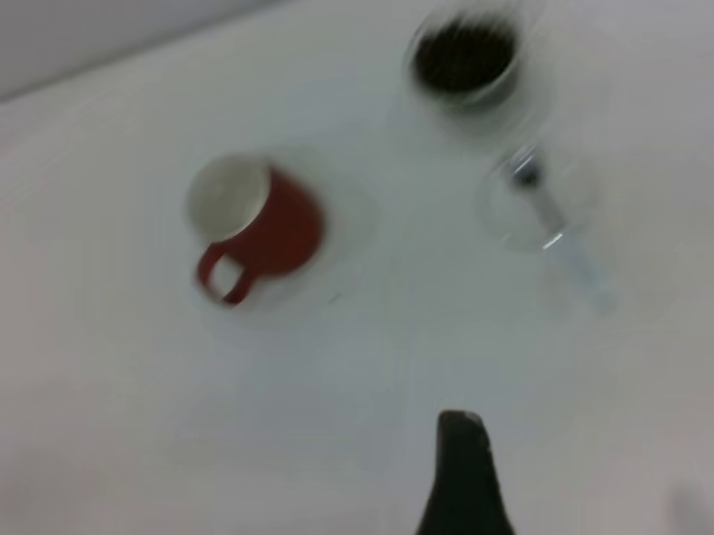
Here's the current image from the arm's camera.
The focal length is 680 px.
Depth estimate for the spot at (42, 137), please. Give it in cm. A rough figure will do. The spot at (42, 137) sits about 79 cm away.
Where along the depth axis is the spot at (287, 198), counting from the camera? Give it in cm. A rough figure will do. It's 52 cm away.
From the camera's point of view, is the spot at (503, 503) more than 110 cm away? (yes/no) no
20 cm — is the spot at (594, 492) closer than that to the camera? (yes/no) no
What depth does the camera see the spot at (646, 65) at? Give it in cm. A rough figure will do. I'd estimate 50 cm.
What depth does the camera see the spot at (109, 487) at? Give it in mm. It's 593 mm away.
